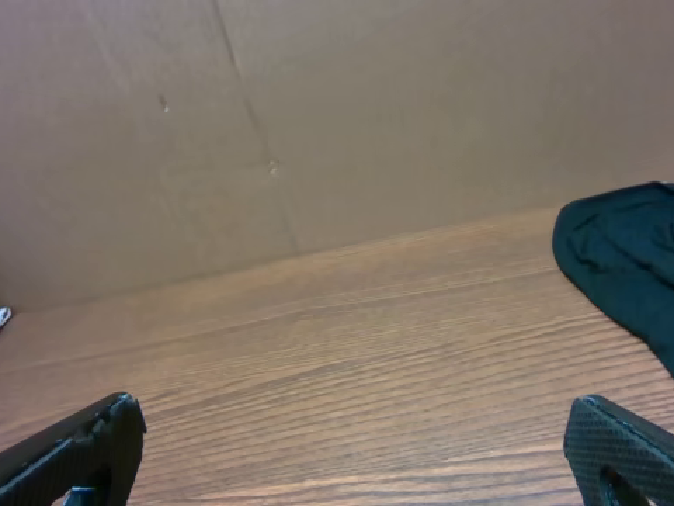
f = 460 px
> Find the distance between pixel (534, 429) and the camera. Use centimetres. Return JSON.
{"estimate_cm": 29.8}
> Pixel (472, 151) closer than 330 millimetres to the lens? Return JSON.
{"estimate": false}
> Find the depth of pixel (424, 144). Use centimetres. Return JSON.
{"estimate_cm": 57.5}
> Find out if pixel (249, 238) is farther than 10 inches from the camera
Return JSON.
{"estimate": true}
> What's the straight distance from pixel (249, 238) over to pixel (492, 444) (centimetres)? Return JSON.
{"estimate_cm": 44.2}
